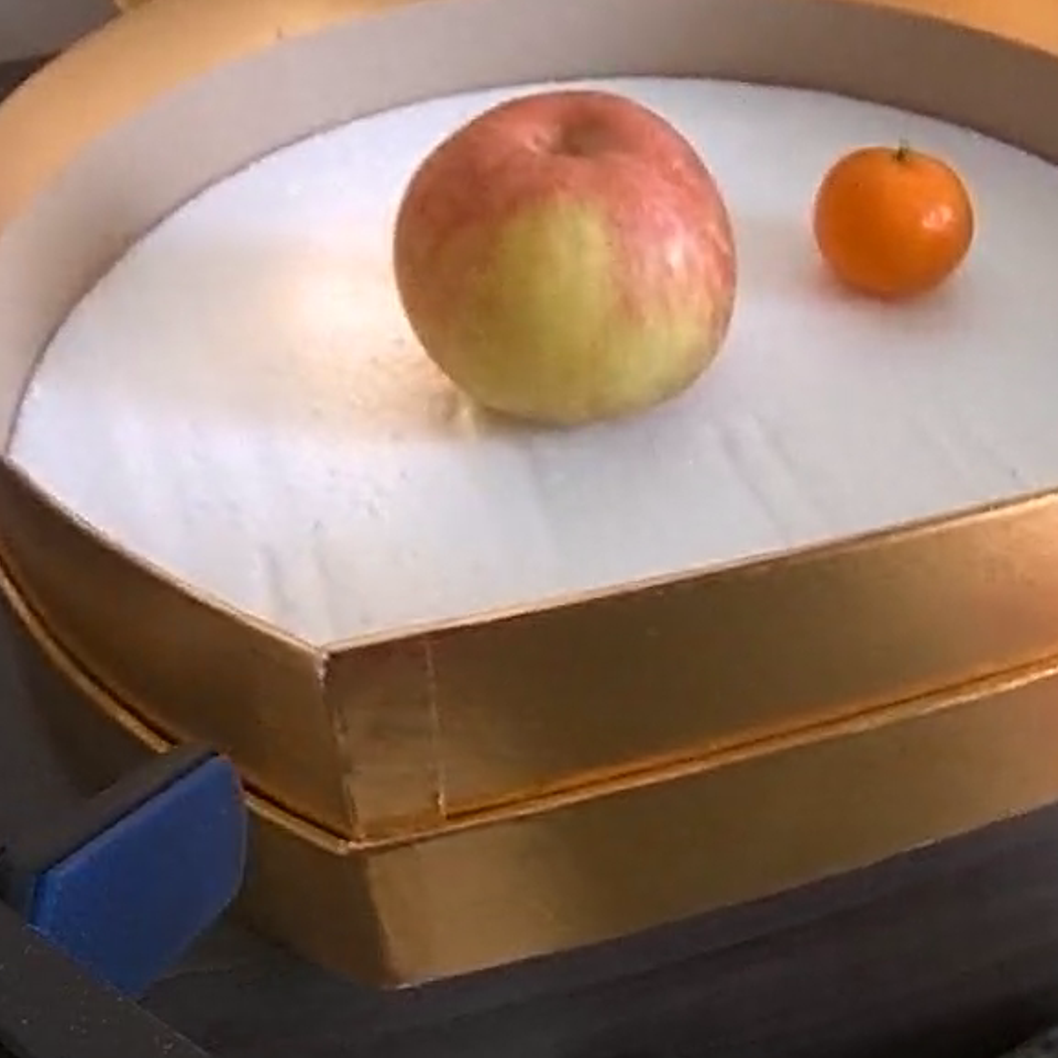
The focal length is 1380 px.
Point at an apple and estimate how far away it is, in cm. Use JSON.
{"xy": [558, 242], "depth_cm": 28.8}
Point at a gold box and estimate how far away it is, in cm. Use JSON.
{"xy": [569, 772], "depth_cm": 20.7}
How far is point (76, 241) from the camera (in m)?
0.356
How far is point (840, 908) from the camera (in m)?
0.287
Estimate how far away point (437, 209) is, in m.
0.298
